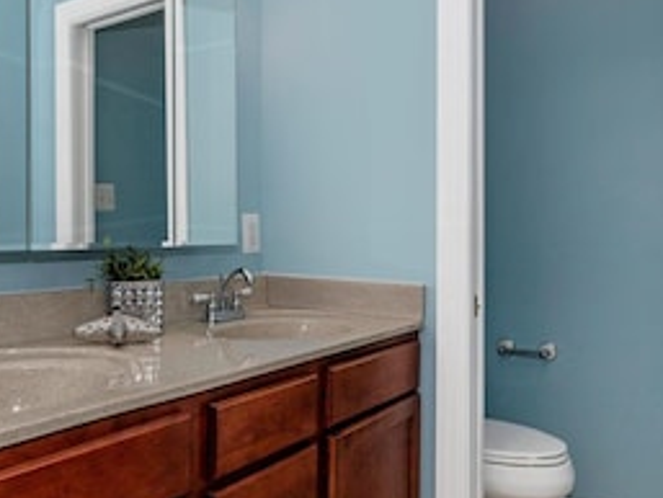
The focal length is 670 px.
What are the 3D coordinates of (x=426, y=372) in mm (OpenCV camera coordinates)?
(245, 331, 1869)

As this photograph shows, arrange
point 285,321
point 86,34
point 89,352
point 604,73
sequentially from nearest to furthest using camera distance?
point 89,352 → point 86,34 → point 285,321 → point 604,73

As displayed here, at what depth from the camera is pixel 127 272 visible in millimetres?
1568

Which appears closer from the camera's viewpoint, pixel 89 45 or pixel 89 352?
pixel 89 352

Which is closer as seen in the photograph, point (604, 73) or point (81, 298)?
point (81, 298)

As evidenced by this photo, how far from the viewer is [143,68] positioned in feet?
5.66

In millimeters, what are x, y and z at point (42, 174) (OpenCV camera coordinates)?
(-658, -171, 1442)

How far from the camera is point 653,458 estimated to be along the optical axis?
246 centimetres

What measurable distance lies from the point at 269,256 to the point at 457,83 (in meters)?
0.80

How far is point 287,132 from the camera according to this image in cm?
213

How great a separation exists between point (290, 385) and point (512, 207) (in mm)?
1681

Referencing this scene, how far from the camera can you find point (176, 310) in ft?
5.98

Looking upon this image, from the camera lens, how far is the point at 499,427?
2.37 m

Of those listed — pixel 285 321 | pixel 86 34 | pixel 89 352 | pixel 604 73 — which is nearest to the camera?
pixel 89 352

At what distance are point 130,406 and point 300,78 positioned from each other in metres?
1.40

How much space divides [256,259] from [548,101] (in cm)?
132

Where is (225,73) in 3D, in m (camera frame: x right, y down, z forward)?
(-0.34, -0.55, 2.03)

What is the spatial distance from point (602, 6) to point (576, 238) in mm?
859

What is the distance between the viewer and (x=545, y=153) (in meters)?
2.65

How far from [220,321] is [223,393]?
0.69m

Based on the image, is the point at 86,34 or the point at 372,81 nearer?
the point at 86,34

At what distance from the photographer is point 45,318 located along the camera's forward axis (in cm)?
144

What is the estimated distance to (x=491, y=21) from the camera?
2.78m
